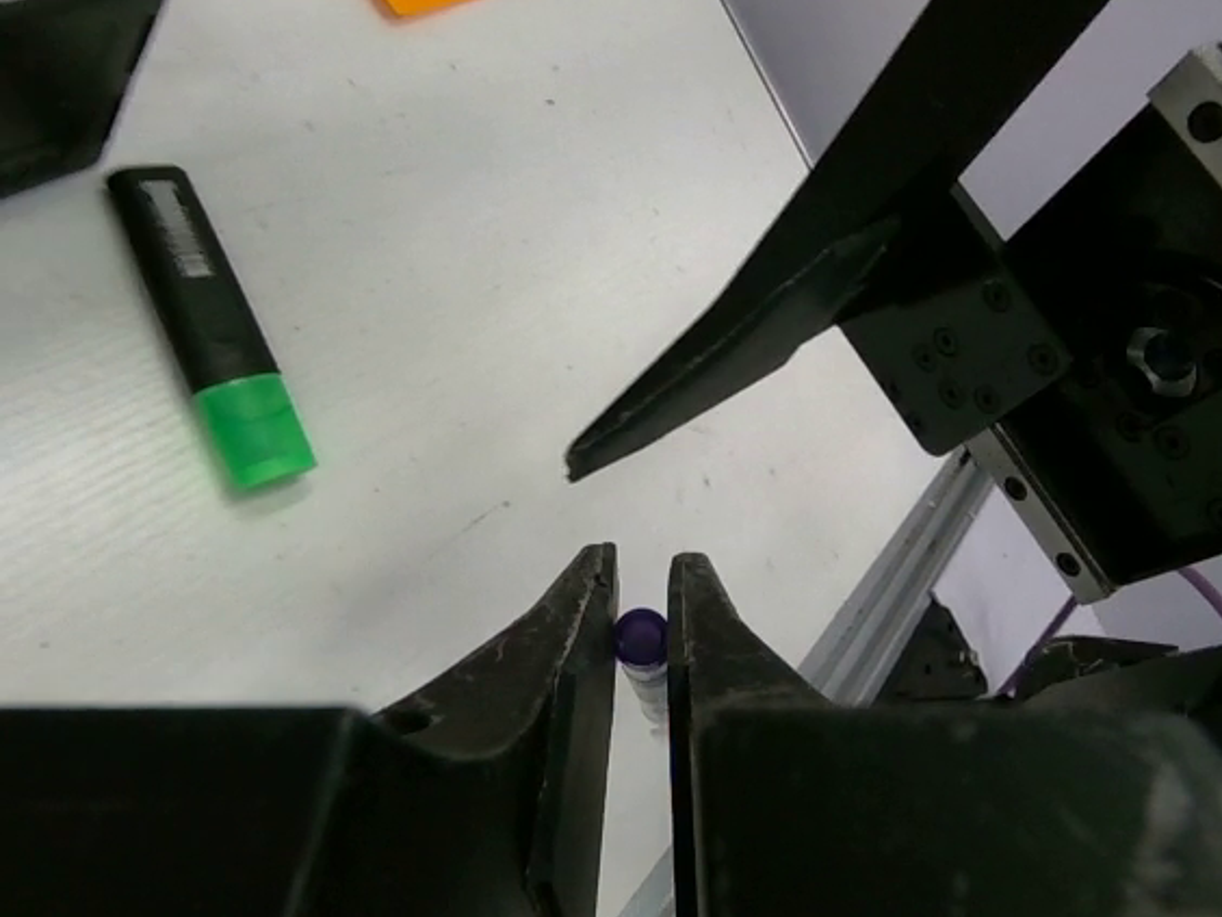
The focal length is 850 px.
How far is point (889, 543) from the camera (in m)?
0.513
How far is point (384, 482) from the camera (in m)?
0.301
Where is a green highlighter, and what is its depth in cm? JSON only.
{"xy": [213, 334], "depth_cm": 25.8}
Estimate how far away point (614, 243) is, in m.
0.410
